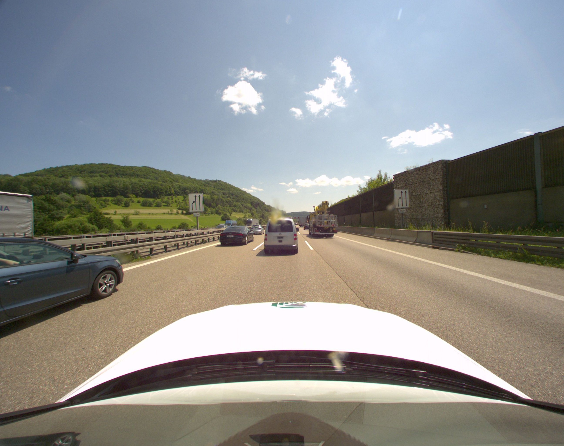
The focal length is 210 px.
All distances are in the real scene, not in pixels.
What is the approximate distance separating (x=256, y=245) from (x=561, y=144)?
16.8m

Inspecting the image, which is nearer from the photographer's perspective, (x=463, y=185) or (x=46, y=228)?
(x=463, y=185)

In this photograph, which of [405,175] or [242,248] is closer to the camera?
[242,248]

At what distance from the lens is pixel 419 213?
18.1 meters

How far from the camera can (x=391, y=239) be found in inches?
681

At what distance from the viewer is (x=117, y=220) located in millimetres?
78619

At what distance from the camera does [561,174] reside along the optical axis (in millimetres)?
10094

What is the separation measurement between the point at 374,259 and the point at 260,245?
8757 millimetres

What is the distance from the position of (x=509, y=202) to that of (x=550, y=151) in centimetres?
289

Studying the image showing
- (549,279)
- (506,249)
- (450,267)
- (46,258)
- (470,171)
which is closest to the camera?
(46,258)

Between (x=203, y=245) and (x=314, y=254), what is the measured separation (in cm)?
979

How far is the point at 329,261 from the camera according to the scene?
330 inches

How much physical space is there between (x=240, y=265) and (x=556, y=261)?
10314 mm

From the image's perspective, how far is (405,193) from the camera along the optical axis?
17.8m

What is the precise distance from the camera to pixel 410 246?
1269cm

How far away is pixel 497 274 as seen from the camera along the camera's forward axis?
586cm

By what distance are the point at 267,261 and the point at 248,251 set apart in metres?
3.66

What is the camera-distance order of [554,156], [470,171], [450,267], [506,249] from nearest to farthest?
[450,267], [506,249], [554,156], [470,171]

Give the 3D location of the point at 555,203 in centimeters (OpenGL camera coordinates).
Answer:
(1324, 88, -1036)

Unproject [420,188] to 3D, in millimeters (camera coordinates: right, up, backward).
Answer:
(11410, 2813, -17850)

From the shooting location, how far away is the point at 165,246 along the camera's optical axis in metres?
12.5

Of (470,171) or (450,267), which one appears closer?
(450,267)

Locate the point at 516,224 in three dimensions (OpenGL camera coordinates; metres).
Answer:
(12.95, -0.16, -11.86)
